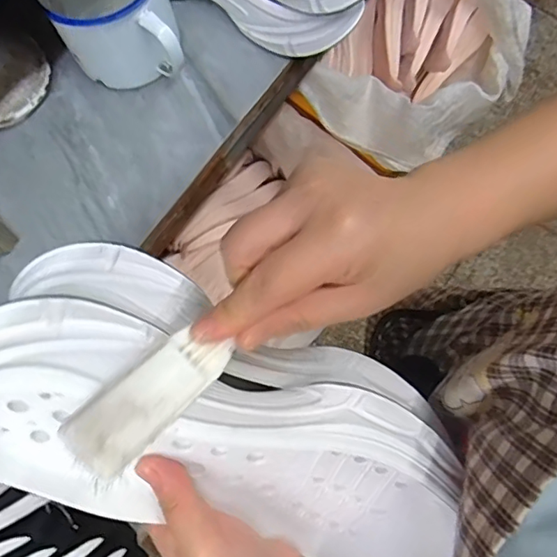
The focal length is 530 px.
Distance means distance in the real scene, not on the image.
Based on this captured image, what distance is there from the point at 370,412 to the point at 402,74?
31.04 inches

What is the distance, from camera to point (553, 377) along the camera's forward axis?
233 mm

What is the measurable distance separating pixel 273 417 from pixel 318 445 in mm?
26

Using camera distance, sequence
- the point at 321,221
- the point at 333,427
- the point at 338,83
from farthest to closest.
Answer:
the point at 338,83, the point at 333,427, the point at 321,221

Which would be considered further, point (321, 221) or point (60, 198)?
point (60, 198)

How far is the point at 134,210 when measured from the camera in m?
0.458

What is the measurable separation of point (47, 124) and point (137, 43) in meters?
0.113

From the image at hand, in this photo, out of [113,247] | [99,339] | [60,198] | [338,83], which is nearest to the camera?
[99,339]

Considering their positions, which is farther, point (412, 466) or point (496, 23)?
point (496, 23)

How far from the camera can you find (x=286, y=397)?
0.895 ft

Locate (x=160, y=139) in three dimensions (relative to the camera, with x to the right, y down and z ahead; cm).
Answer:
(-10.5, -12.4, 46.5)

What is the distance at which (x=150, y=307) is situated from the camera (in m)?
0.282

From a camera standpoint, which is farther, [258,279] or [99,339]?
[99,339]

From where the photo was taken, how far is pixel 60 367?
22.7 centimetres

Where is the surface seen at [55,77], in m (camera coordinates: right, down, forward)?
(-0.210, -0.189, 0.487)

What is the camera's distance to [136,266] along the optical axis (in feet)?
0.970

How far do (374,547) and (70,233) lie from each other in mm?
337

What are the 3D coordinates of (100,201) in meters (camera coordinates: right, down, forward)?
(-0.156, -0.067, 0.459)

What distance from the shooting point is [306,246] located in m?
0.209

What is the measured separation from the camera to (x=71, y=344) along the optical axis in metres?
0.234

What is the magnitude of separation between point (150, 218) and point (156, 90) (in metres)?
0.121

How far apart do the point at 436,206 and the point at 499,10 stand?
80.8 centimetres

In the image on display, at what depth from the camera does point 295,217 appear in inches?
8.73
